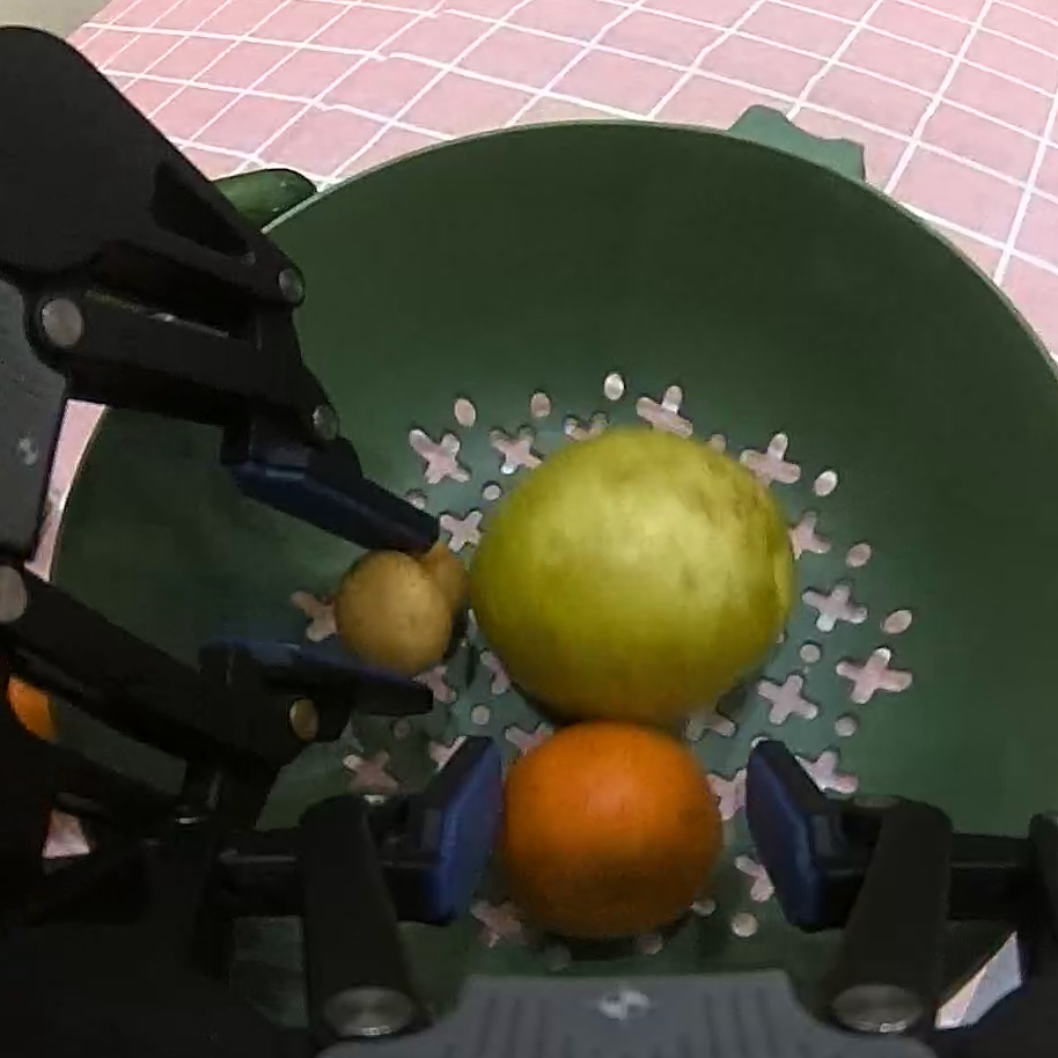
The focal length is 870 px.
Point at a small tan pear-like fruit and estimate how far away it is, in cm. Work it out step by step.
Location: (396, 610)
Endpoints: (394, 551), (407, 674)
Apparent size = sqrt((407 - 394)**2 + (674 - 551)**2) = 124 px
Real size ~ 2.9 cm
Distance from the camera = focal length * real size / apparent size = 870 * 2.9 / 124 = 20.3 cm
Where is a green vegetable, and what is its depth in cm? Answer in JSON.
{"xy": [267, 190], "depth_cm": 26.0}
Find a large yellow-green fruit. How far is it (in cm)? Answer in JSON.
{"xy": [631, 573], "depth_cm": 16.1}
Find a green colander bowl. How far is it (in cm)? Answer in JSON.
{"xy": [928, 379], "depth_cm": 18.0}
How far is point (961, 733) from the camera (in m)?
0.162
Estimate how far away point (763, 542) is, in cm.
16.8
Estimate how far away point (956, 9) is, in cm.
34.1
